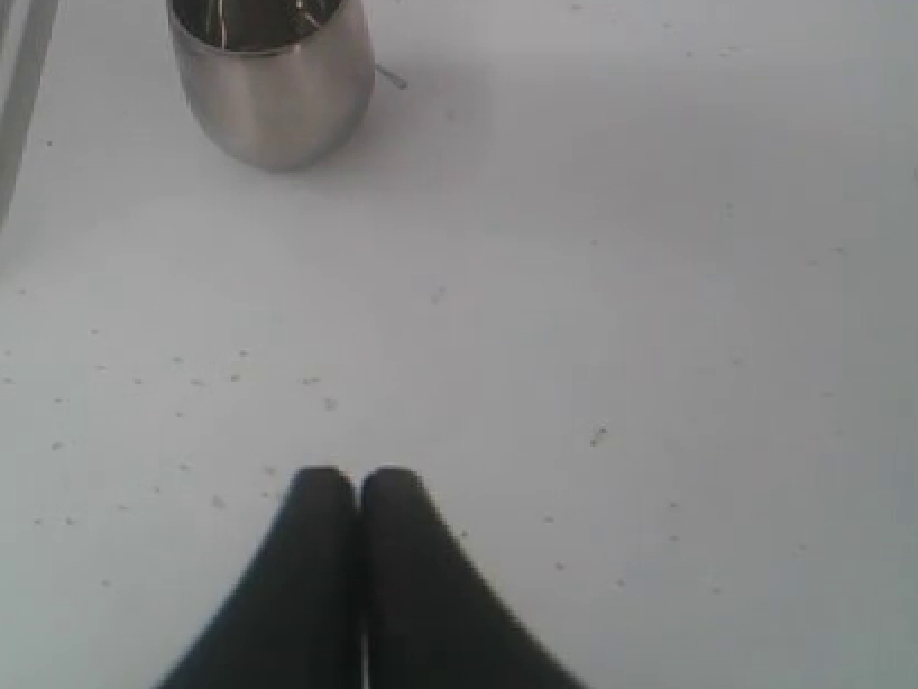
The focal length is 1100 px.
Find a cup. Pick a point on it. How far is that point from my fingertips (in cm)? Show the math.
Where the fingertips would meet: pixel (351, 568), depth ~ 12.0 cm
Cup: pixel (265, 12), depth ~ 44.0 cm
Forward = object depth - fingertip depth = 44.0 - 12.0 = 32.0 cm
Right of the fingertips ~ -3.0 cm
Down from the fingertips ~ -13.1 cm
Total distance = sqrt(forward**2 + right**2 + down**2) = sqrt(32.0**2 + (-3.0)**2 + (-13.1)**2) = 34.7 cm
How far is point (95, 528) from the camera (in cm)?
37.3
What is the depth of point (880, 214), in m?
0.42
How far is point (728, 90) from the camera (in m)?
0.46
